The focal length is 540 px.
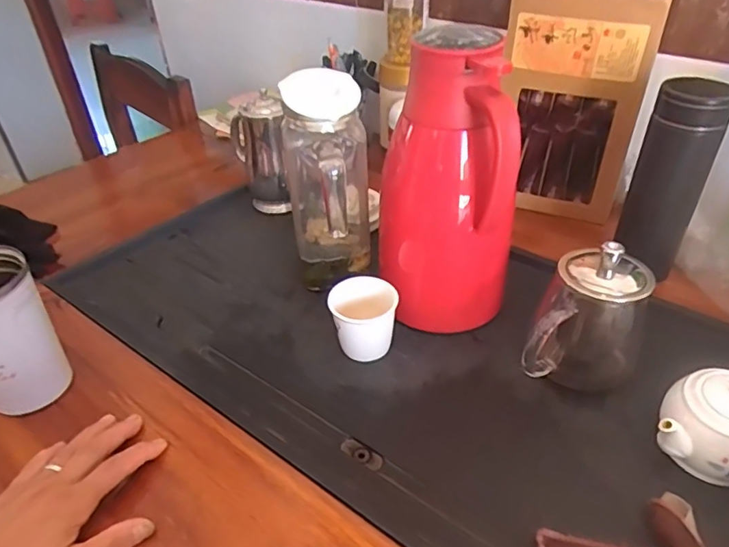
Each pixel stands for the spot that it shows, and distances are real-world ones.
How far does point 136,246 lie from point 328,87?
329 mm

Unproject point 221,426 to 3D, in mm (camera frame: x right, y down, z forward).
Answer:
(-119, 128, 450)

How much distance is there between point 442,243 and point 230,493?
28.6 cm

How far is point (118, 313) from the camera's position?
0.571m

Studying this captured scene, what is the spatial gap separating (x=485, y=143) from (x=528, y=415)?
0.779 feet

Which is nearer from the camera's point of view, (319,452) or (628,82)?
(319,452)

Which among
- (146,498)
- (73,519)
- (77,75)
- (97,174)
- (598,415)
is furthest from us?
(77,75)

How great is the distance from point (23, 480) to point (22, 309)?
12.7 cm

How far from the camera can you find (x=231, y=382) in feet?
1.645

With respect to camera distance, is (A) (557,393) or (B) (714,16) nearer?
(A) (557,393)

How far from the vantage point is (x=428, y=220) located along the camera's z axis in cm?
51.1

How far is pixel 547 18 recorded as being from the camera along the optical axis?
23.09 inches

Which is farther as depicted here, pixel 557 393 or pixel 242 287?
pixel 242 287

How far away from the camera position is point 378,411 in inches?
18.67

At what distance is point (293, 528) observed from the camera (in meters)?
0.377

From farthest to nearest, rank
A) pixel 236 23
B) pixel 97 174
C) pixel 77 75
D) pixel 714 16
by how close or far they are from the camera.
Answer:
pixel 77 75, pixel 236 23, pixel 97 174, pixel 714 16

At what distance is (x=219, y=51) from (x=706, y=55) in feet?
3.095

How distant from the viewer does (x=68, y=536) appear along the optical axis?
0.353m

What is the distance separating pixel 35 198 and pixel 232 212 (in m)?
0.272

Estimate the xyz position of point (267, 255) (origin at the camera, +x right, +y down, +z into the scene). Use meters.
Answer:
(-0.120, -0.021, 0.680)

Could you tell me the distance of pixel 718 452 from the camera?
377 millimetres

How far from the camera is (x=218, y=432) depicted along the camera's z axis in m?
0.445

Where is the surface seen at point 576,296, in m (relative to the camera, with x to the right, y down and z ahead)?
(0.181, 0.021, 0.455)
